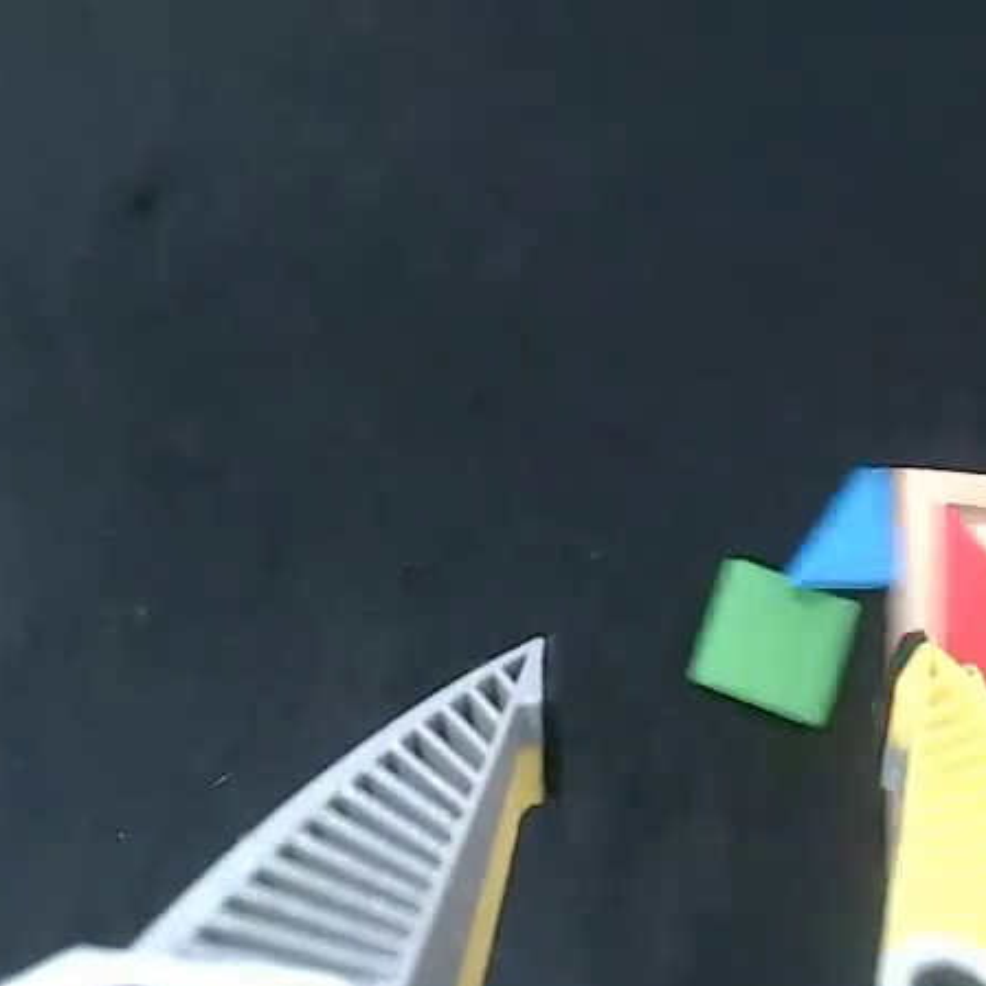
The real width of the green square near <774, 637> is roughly 4 centimetres.
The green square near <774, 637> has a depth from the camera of 26 centimetres.
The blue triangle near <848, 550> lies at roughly 27 centimetres from the camera.
